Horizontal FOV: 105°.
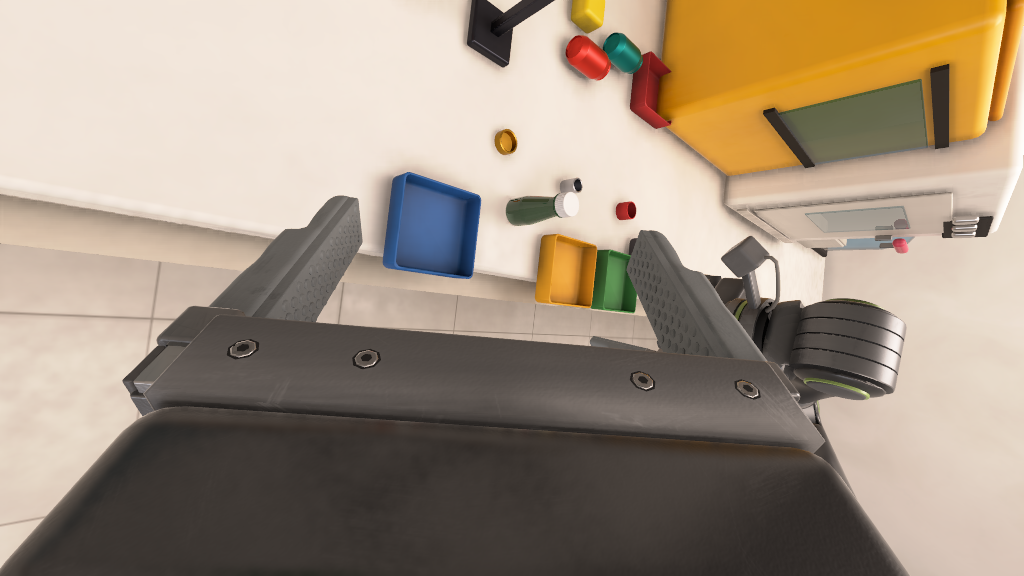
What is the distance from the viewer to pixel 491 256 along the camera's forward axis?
60.1cm

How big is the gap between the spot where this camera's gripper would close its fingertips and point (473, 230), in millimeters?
388

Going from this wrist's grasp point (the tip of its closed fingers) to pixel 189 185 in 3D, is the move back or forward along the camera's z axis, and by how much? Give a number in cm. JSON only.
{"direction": "forward", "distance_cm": 19.9}

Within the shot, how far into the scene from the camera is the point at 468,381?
6.9 cm

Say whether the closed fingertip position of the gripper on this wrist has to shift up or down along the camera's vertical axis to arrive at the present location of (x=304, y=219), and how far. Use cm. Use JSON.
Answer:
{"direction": "up", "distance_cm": 5.2}

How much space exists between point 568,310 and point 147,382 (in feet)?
6.648

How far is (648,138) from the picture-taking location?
886 millimetres

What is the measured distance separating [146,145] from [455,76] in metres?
0.354

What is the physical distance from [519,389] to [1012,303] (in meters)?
2.734

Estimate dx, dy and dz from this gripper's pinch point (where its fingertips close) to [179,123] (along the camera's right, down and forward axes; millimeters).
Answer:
(-292, -126, 193)

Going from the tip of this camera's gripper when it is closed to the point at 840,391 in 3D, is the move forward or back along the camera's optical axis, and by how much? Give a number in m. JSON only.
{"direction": "forward", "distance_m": 0.148}

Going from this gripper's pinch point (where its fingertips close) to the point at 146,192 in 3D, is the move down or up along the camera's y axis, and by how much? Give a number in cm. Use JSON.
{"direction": "up", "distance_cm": 6.1}

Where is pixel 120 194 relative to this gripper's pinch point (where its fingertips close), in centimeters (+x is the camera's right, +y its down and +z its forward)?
(-32.2, -5.7, 17.0)

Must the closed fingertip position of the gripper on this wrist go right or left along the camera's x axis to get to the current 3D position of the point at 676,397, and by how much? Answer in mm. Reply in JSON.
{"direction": "right", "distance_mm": 34}

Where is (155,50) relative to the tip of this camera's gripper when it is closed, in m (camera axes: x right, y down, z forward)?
(-0.302, -0.183, 0.180)

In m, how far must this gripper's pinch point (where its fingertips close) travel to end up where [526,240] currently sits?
0.491

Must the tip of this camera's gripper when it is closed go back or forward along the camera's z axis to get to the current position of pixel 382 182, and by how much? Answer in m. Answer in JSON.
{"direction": "forward", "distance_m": 0.320}

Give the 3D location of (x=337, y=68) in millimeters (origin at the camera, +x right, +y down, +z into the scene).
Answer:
(-194, -244, 442)

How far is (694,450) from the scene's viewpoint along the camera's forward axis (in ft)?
0.206

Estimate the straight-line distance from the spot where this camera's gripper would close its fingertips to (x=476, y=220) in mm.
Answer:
387
